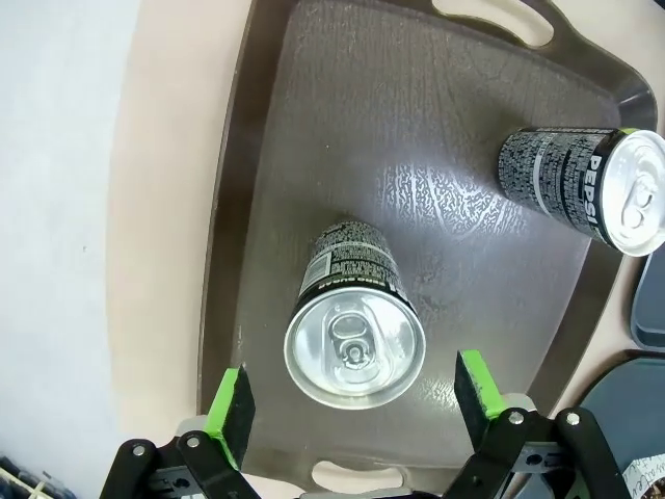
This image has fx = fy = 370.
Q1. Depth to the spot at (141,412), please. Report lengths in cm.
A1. 29.8 centimeters

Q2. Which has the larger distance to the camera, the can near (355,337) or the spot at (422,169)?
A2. the spot at (422,169)

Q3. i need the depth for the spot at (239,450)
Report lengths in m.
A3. 0.107 meters

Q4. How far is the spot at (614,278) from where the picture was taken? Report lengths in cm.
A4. 22.5 centimeters

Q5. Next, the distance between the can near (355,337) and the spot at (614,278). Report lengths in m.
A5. 0.218 meters

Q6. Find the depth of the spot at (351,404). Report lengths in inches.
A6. 5.5 inches

